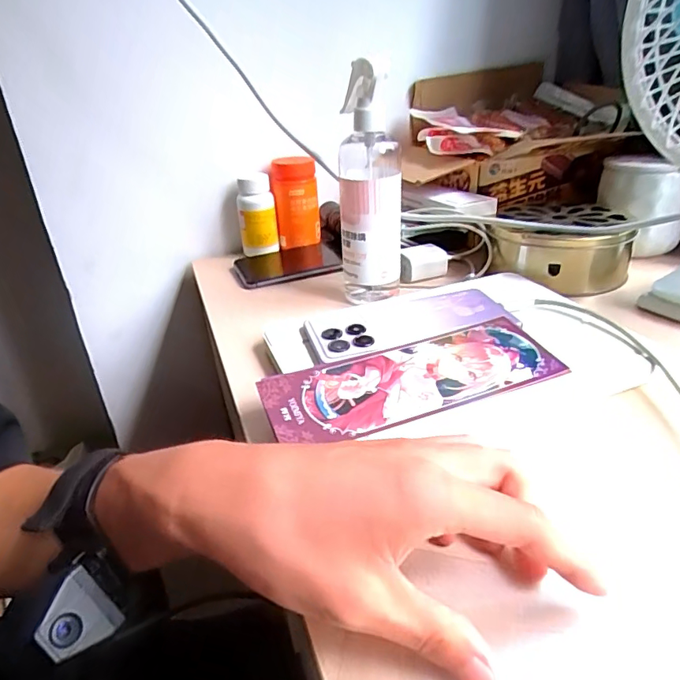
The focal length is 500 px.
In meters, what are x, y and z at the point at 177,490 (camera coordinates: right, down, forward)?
(-0.063, 0.058, 0.191)

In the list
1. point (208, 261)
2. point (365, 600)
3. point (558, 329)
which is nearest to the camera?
point (365, 600)

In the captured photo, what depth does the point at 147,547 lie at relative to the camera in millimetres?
218

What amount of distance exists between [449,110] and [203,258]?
341mm

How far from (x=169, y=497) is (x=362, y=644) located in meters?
0.096

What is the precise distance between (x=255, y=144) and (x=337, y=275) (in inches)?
6.71

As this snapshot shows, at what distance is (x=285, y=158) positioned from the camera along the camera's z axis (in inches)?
22.47

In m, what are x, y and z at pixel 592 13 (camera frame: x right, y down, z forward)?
(0.282, -0.364, 0.554)

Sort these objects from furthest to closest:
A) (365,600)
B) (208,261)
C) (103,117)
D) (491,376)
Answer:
1. (208,261)
2. (103,117)
3. (491,376)
4. (365,600)

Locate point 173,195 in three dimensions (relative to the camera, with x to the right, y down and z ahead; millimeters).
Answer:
(-189, -164, 562)

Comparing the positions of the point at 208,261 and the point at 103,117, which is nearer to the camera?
the point at 103,117

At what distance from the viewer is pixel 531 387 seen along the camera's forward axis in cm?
31.6

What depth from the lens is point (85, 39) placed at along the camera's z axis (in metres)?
0.470

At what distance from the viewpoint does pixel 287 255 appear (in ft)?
2.008

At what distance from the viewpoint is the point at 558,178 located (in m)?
0.555

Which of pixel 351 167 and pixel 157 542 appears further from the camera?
pixel 351 167

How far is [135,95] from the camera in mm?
494

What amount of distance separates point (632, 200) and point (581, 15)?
0.242 metres

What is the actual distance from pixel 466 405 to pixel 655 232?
0.349m

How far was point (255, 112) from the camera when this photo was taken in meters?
0.496

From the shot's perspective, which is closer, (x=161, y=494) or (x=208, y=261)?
(x=161, y=494)

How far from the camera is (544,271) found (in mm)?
463

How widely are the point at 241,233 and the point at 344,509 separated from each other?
47.7 cm
